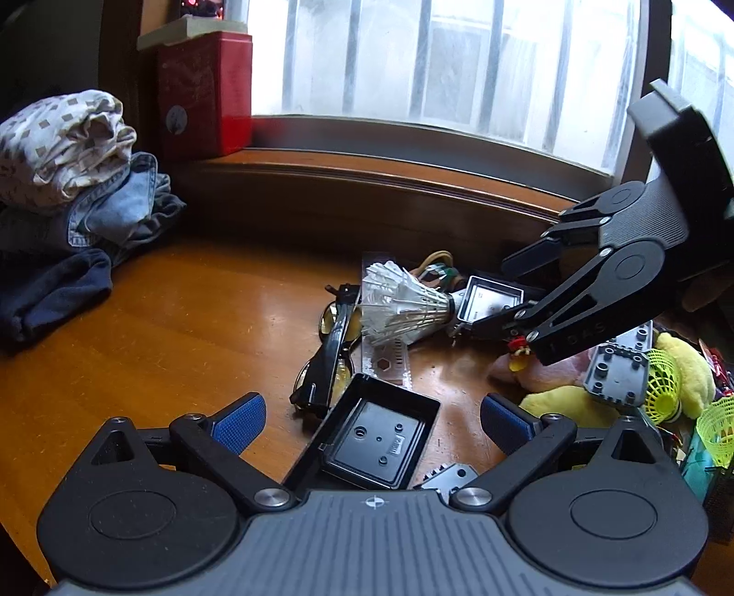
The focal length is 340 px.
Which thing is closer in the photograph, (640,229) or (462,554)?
(462,554)

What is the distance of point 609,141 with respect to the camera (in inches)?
16.81

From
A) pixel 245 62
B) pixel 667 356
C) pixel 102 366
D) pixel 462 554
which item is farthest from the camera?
pixel 245 62

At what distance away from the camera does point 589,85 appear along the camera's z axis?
15.22 inches

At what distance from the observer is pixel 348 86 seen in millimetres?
494

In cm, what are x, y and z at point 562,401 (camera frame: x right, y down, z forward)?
(11.6, 5.5, 18.8)

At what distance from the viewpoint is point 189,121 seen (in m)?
0.375

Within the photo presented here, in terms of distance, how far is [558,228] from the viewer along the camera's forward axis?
0.720 feet

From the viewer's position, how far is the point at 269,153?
42.4 cm

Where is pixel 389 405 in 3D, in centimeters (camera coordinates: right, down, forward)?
(0.8, 5.6, 20.7)

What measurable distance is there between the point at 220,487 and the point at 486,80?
59.8 cm

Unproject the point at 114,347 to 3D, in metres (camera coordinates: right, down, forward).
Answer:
(-0.228, 0.029, 0.236)

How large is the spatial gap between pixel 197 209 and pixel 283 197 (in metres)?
0.138

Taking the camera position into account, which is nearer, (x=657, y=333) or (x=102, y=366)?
(x=102, y=366)

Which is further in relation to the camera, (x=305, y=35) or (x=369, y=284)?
(x=305, y=35)

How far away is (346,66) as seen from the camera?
47.3cm

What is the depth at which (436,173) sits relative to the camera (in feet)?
1.261

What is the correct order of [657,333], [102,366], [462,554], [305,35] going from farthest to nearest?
[305,35] → [657,333] → [102,366] → [462,554]

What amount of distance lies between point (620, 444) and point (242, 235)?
437 millimetres

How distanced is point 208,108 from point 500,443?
19.37 inches

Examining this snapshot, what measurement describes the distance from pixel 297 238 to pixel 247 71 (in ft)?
0.929

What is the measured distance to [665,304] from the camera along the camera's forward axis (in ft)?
0.366

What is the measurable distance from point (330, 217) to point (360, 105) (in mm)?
283
